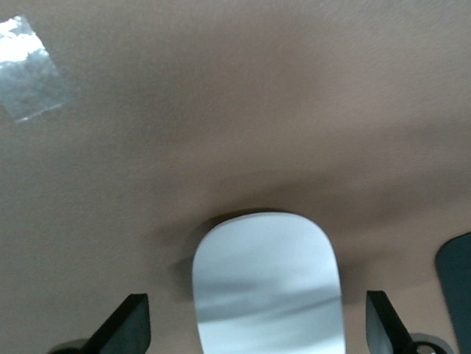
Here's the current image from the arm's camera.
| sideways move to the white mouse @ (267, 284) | 0.4 cm right |
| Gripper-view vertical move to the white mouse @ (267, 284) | Up |
